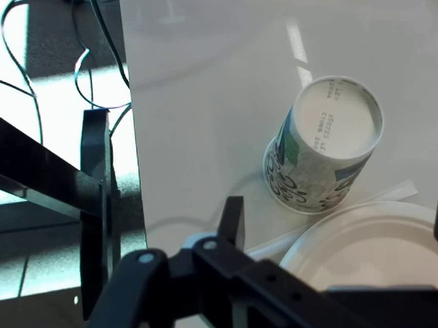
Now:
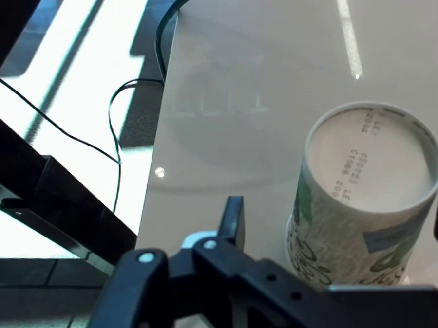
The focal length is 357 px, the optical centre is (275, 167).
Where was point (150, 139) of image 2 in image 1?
[65, 66]
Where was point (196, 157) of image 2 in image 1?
[173, 110]
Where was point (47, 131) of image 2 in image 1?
out of view
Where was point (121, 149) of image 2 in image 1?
[31, 80]
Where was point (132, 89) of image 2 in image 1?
[25, 6]
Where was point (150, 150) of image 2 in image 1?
[68, 78]
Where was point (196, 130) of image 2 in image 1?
[166, 83]
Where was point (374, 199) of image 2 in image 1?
[341, 148]
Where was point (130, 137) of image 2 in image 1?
[38, 65]
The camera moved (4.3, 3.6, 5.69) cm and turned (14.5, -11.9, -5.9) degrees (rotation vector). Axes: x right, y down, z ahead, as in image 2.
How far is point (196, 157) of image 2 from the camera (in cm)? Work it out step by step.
Same point in image 1: (173, 110)
Lens distortion: small
With the camera's turn undone = (173, 110) rotated by (-14.5, 11.9, 5.9) degrees = (252, 195)
Disparity in x = 252 − 196 = 56 px
Pixels from centre = 252 − 275 = -23 px
Depth = (focal length × move right − pixels from centre × move ahead) / disparity = (357 × 4.3 − (-23) × 5.69) / 56 = (1535.1 − (-130.87)) / 56 = 1665.97 / 56 = 29.7 cm
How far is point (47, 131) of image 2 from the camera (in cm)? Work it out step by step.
Same point in image 1: out of view, so can't triangulate
Estimated depth ≈ 140.9 cm
